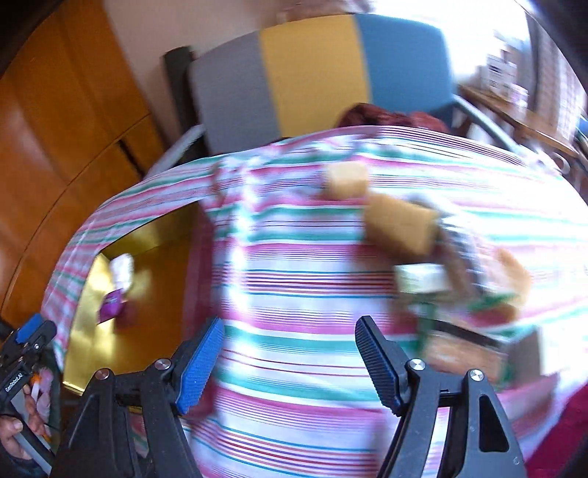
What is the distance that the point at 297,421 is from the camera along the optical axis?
15.9 cm

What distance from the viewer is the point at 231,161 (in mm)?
444

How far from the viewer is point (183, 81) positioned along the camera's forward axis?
778 mm

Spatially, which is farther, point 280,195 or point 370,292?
point 280,195

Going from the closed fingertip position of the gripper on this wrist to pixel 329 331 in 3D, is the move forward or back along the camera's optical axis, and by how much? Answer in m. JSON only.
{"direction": "forward", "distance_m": 0.077}

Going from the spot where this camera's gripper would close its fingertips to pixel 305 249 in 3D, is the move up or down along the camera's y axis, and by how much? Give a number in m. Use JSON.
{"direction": "up", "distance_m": 0.045}

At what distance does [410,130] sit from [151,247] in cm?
54.2

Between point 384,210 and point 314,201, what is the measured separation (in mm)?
124

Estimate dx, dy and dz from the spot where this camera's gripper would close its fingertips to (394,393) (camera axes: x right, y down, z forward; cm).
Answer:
(3.5, 1.0, -6.9)

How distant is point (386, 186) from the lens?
0.309 m

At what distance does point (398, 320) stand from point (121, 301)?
385 millimetres

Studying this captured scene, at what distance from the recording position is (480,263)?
0.500ft

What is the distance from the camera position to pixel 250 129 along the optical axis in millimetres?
869

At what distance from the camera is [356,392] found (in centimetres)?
16.5

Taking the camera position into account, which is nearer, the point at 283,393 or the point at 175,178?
the point at 283,393

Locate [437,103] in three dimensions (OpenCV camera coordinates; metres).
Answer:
(0.580, -0.604, 0.588)

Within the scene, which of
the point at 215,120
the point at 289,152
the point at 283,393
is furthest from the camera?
the point at 215,120

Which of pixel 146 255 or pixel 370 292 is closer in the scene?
pixel 370 292

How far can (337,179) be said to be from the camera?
28.7 cm

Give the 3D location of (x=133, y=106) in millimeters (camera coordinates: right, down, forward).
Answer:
(-942, -909, 888)

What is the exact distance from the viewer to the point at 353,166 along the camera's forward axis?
0.300 m

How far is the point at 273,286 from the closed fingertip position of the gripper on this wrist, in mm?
121

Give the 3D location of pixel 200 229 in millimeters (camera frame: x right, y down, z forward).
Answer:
(-112, -35, 269)

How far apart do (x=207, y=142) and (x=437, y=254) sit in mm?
1090

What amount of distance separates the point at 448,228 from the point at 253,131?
0.917 m

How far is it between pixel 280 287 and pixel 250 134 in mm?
874

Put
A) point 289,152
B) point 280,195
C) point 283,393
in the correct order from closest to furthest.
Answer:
point 283,393 → point 280,195 → point 289,152
